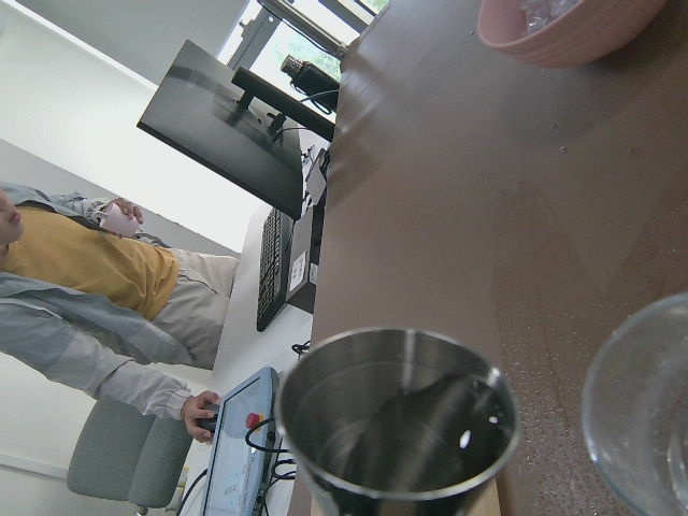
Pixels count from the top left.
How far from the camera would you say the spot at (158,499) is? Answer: The camera is 2015 mm from the spot at (158,499).
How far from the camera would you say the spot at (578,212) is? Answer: The camera is 433 mm from the spot at (578,212).
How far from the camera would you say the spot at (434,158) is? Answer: The camera is 678 mm from the spot at (434,158).
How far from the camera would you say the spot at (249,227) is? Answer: The camera is 1730 mm from the spot at (249,227).
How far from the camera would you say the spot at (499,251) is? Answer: The camera is 496 mm from the spot at (499,251).
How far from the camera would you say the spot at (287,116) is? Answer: The camera is 1079 mm from the spot at (287,116).
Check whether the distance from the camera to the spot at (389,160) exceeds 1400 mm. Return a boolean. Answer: False
